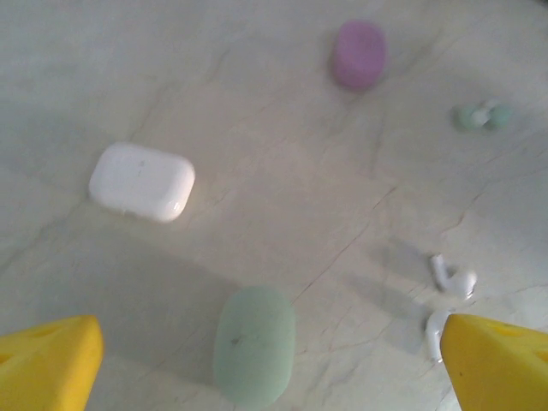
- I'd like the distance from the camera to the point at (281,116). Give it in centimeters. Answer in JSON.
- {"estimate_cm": 26.0}
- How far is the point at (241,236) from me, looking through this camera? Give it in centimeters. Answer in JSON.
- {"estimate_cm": 21.7}
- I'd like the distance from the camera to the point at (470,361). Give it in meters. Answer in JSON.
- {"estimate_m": 0.080}
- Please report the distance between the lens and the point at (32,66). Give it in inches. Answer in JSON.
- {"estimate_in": 9.8}
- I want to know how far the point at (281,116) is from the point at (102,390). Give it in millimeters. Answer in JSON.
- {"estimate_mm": 210}
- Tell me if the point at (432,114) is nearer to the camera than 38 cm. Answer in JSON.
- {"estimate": true}
